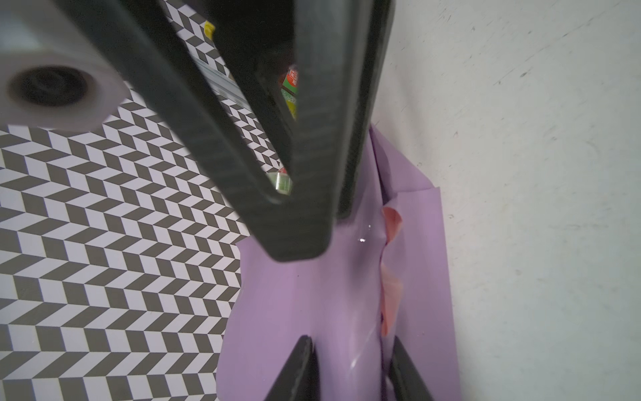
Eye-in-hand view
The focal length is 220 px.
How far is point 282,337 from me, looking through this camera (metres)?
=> 0.138 m
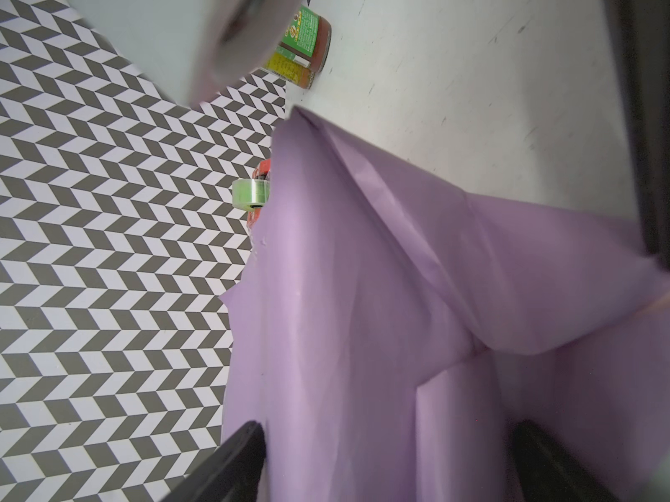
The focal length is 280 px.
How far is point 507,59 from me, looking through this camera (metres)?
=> 0.114 m
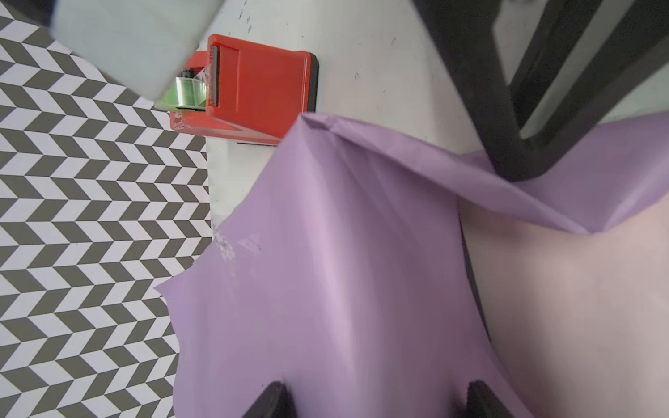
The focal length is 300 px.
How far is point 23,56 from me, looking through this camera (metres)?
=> 0.418 m
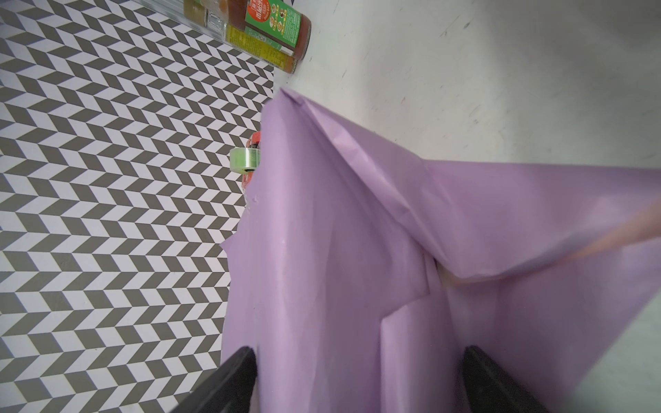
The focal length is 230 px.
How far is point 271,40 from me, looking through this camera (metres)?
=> 0.322 m
